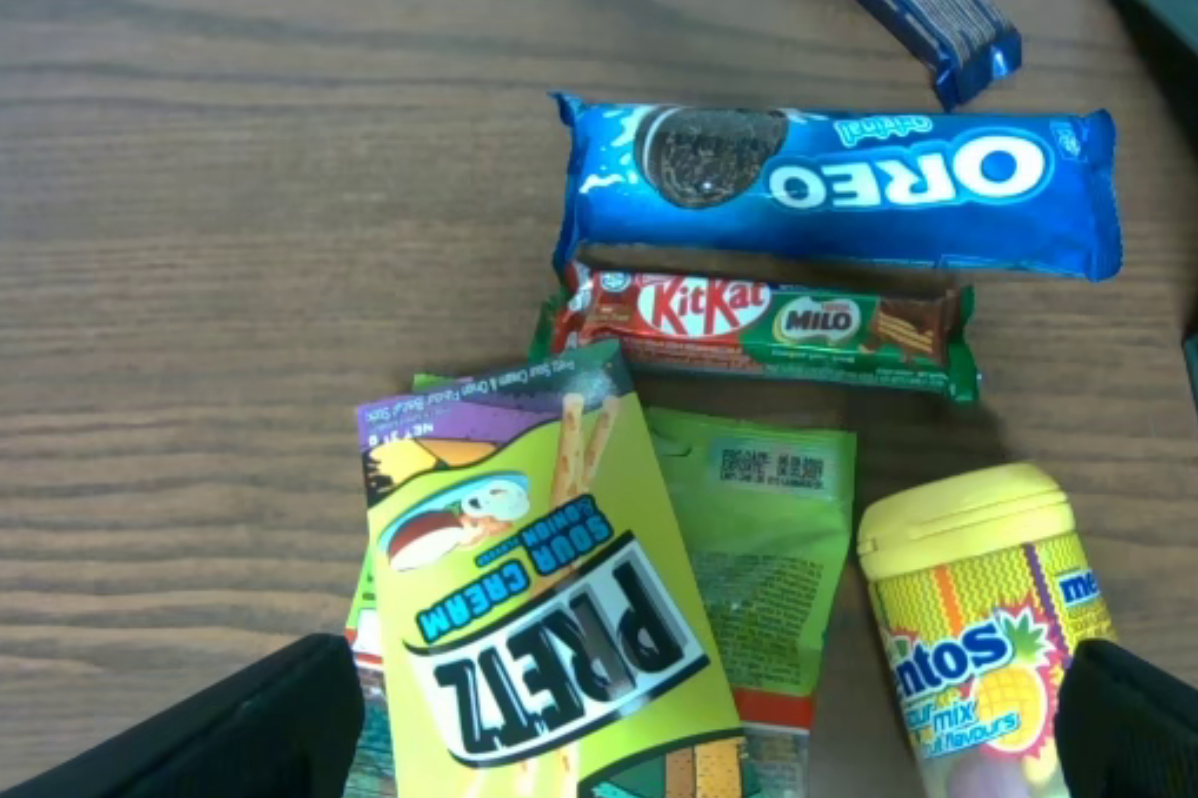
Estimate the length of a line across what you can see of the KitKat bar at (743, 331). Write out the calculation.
Real span ≈ 13.4 cm
Edges: (542, 319), (967, 345)
Span in the image = √((967 - 542)² + (345 - 319)²) = 426 px
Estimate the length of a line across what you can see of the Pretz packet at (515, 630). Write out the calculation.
Real span ≈ 7.8 cm
Edges: (383, 665), (693, 584)
Span in the image = √((693 - 383)² + (665 - 584)²) = 320 px
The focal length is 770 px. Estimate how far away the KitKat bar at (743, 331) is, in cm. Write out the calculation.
Depth = focal length × real span / span in the image = 770 × 13.4 / 426 = 24.2 cm
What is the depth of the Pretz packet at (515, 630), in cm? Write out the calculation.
Depth = focal length × real span / span in the image = 770 × 7.8 / 320 = 18.8 cm
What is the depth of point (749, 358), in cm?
24.0
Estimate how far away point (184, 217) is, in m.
0.264
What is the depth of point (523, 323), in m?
0.256
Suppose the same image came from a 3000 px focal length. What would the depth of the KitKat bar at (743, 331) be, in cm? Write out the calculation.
Depth = focal length × real span / span in the image = 3000 × 13.4 / 426 = 94.4 cm
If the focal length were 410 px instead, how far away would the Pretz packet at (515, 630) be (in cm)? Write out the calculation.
Depth = focal length × real span / span in the image = 410 × 7.8 / 320 = 10.0 cm
